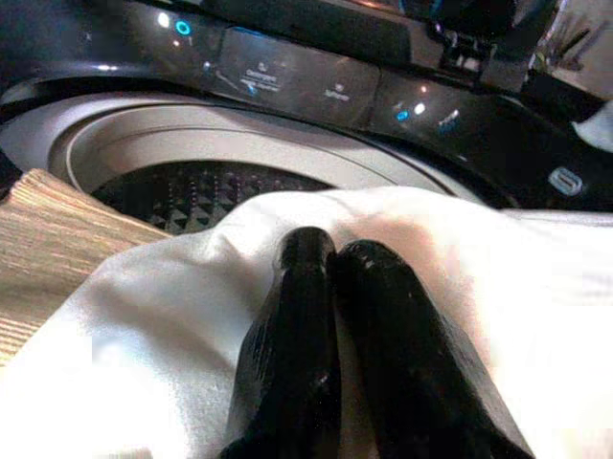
As for the white cloth @ (192,316) and pixel (112,62), the farther away is pixel (112,62).
Depth comparison of pixel (246,185) and pixel (309,349): the farther is pixel (246,185).
The z-distance from the camera to pixel (442,256) is 11.0 centimeters.
Pixel (568,279) and pixel (483,118) differ in depth, and the closer of them is pixel (568,279).
The scene depth at pixel (344,54) is 42.5 centimeters.
The estimated distance from pixel (309,349) to the white cloth @ (192,316) is 3.6 centimeters.
